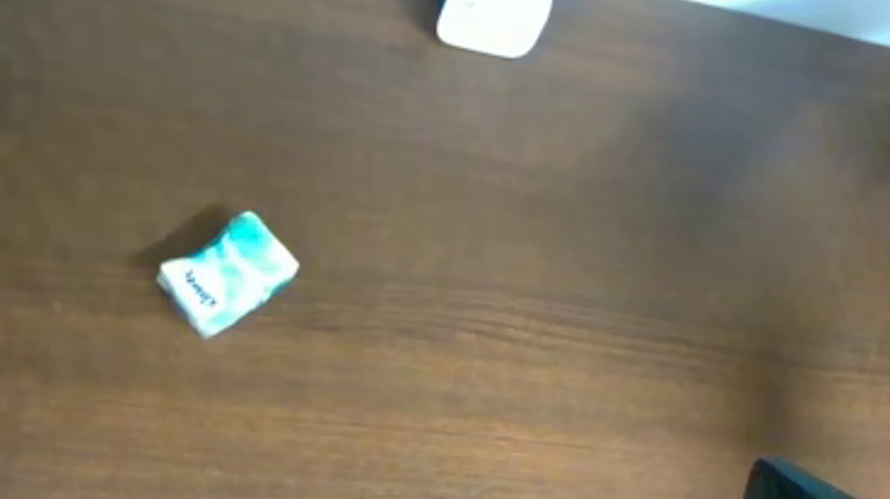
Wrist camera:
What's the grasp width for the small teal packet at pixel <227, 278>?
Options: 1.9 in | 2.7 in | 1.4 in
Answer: 1.9 in
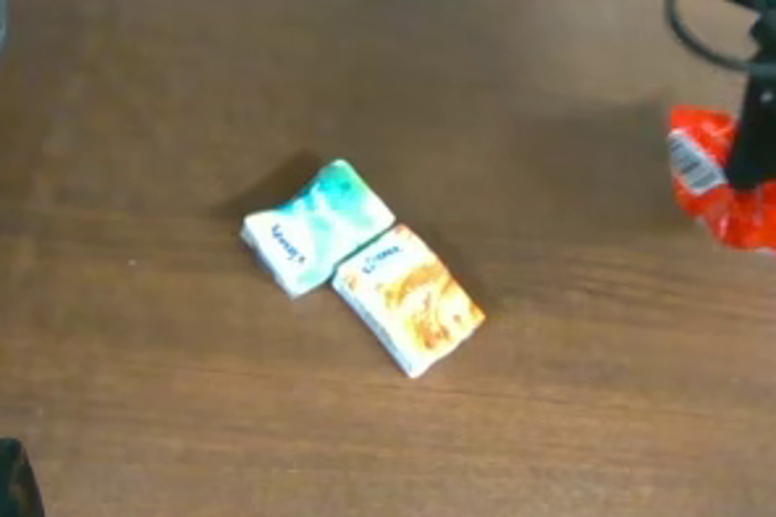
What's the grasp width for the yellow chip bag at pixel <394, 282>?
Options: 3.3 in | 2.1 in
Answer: 2.1 in
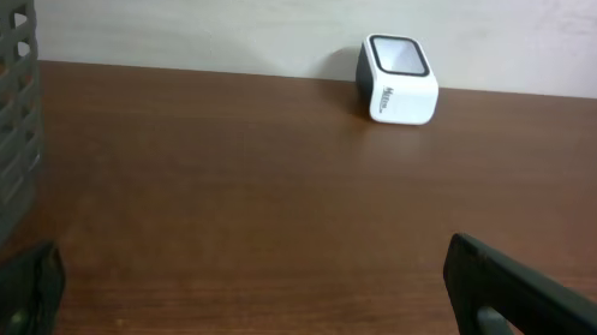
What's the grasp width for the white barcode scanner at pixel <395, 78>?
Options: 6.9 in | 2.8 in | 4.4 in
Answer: 4.4 in
